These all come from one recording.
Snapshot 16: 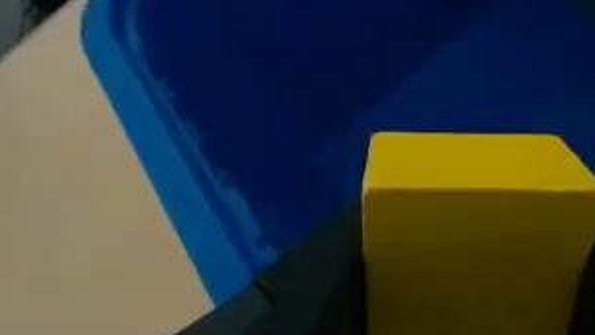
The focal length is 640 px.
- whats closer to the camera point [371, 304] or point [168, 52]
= point [371, 304]
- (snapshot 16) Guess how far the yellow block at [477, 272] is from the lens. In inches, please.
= 3.4
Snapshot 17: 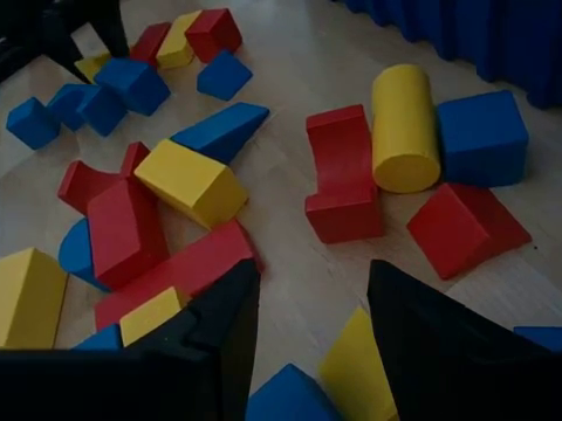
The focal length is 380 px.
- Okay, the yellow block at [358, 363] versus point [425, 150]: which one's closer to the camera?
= yellow block at [358, 363]
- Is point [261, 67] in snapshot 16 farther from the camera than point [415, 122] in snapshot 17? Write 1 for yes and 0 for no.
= 1
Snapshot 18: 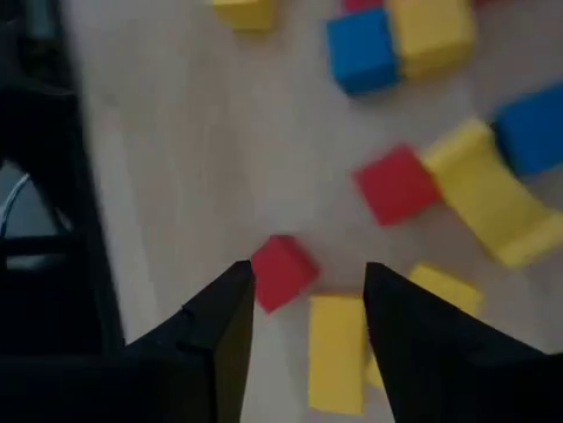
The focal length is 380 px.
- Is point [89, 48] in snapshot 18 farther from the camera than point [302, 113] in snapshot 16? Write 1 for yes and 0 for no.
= 0
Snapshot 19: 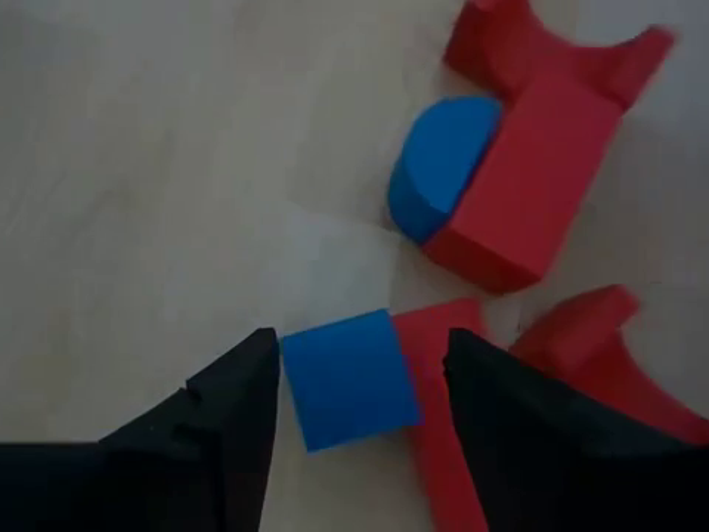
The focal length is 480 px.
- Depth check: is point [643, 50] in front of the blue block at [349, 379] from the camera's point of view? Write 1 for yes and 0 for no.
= 0
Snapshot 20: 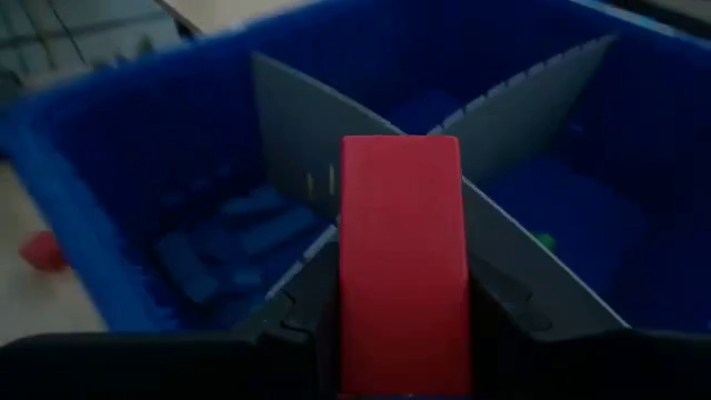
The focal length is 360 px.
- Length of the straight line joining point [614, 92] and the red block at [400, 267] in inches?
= 18.9
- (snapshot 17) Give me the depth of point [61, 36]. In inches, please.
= 14.4
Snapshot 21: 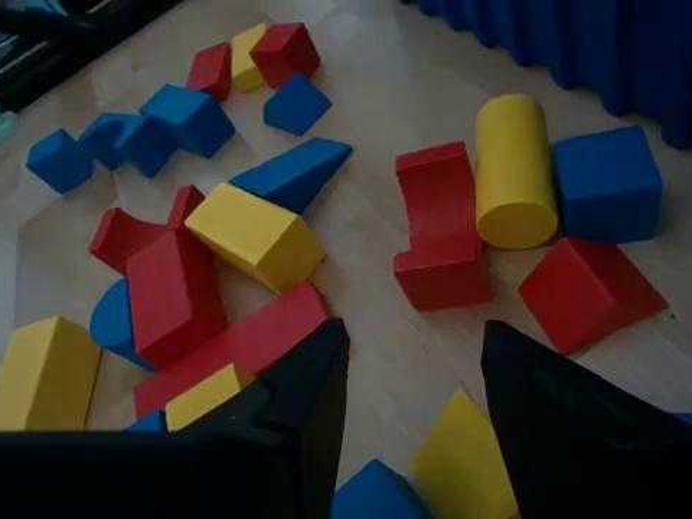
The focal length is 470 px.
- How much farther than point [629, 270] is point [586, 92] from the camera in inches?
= 2.4
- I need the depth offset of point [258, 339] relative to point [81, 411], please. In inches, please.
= -1.2
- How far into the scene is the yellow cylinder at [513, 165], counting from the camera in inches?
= 6.7
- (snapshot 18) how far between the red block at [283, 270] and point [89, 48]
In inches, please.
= 9.0
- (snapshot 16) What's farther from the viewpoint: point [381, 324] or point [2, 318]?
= point [2, 318]
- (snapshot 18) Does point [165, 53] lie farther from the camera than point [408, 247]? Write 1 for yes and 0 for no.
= 1
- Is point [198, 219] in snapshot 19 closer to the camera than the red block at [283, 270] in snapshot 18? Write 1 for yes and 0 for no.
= 1
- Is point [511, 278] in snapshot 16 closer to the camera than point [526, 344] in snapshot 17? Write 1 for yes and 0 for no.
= 0
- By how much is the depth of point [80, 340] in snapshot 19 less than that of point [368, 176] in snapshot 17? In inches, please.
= 1.4
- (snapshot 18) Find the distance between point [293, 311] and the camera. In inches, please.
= 8.7
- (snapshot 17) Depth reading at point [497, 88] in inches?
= 8.0
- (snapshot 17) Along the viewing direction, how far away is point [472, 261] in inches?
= 6.0
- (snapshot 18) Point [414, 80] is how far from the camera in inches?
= 7.9
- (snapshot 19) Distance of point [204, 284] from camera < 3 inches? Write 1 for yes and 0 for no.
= 0
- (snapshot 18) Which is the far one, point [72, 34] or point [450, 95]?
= point [72, 34]
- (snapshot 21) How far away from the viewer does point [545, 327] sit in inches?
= 6.3
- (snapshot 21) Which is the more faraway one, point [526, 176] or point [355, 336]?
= point [355, 336]
